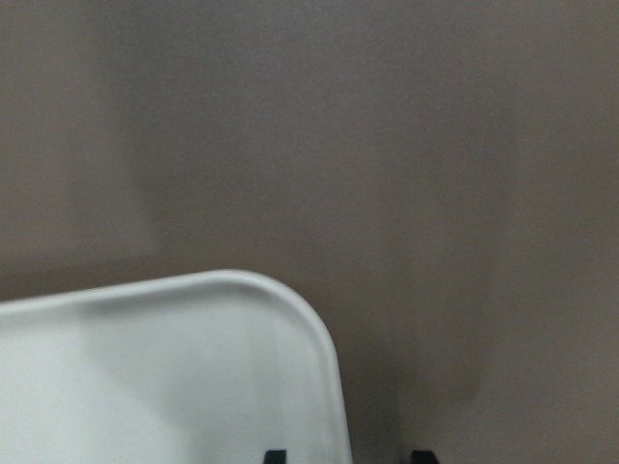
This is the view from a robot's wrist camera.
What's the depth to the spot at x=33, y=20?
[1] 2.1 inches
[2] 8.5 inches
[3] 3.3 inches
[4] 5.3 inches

[4] 5.3 inches

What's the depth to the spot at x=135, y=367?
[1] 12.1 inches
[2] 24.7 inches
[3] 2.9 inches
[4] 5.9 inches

[4] 5.9 inches

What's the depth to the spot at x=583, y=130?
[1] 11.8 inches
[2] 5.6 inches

[2] 5.6 inches

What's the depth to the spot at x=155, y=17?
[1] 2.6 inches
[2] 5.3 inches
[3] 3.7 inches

[2] 5.3 inches

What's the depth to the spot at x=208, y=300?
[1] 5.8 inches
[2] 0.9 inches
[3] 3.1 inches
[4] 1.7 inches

[1] 5.8 inches

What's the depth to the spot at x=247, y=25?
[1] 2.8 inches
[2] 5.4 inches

[2] 5.4 inches

